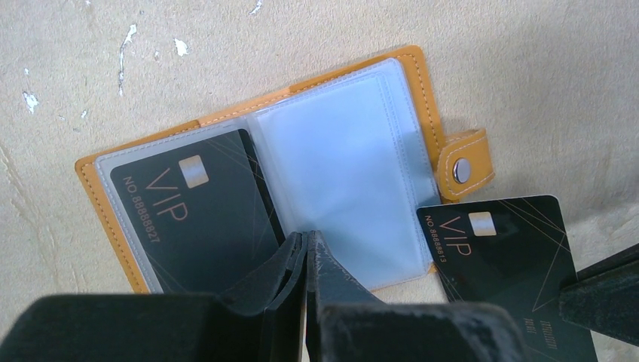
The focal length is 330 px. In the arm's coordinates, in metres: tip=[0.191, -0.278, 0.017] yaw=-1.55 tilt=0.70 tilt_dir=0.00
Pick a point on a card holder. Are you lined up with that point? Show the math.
Card holder: at (384, 166)
Where the gripper would land if lowered straight down: (307, 234)
Offset right in the picture ≈ 0.035 m
Offset up in the picture ≈ 0.033 m
Picture right, in the arm's axes = (cos(yaw), sin(yaw)) = (cos(-1.55), sin(-1.55)) = (0.021, -1.000)
Picture up, in the arm's axes = (-sin(yaw), cos(yaw)) = (1.000, 0.021)
Move = offset right × picture right + offset up × picture up = 0.035 × (0.021, -1.000) + 0.033 × (1.000, 0.021) = (0.034, -0.034) m
New position = tip + move = (0.191, -0.278) + (0.034, -0.034) = (0.225, -0.312) m
Length of the move = √(0.034² + (-0.034)²) = 0.048 m
Lined up (within 0.02 m)? 0.048 ≥ 0.02, so no
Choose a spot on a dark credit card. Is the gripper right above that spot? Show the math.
Dark credit card: at (498, 240)
Where the gripper would land if lowered straight down: (307, 234)
Offset right in the picture ≈ 0.076 m
Offset up in the picture ≈ 0.005 m
Picture right, in the arm's axes = (cos(yaw), sin(yaw)) = (cos(-1.55), sin(-1.55)) = (0.021, -1.000)
Picture up, in the arm's axes = (-sin(yaw), cos(yaw)) = (1.000, 0.021)
Move = offset right × picture right + offset up × picture up = 0.076 × (0.021, -1.000) + 0.005 × (1.000, 0.021) = (0.007, -0.076) m
New position = tip + move = (0.191, -0.278) + (0.007, -0.076) = (0.198, -0.354) m
Length of the move = √(0.007² + (-0.076)²) = 0.076 m
Lined up (within 0.02 m)? 0.076 ≥ 0.02, so no
